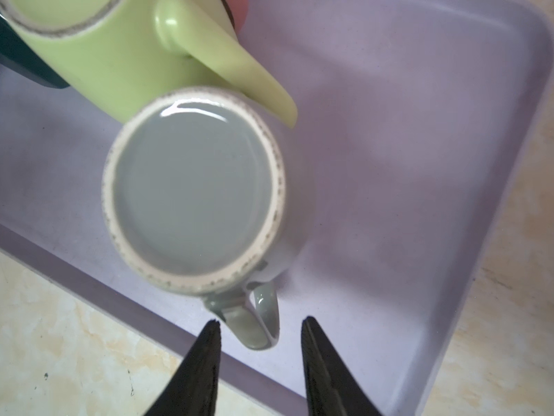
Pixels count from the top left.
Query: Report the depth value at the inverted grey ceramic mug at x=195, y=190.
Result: roughly 6.6 centimetres
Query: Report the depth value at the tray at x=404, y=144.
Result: roughly 15.6 centimetres
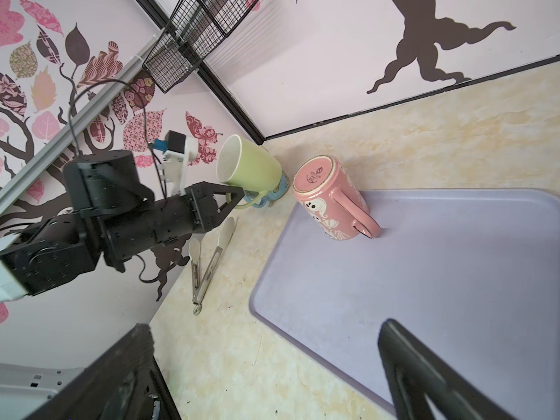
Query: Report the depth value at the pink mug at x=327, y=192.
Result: roughly 35.2 centimetres
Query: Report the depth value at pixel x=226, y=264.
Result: roughly 61.0 centimetres
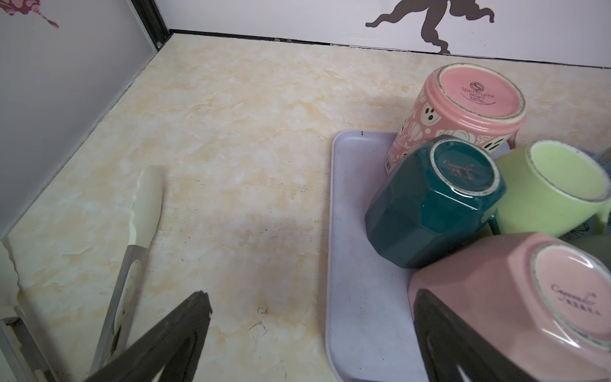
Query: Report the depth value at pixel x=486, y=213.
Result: roughly 14.3 centimetres
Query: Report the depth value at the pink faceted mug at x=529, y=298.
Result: roughly 11.0 centimetres
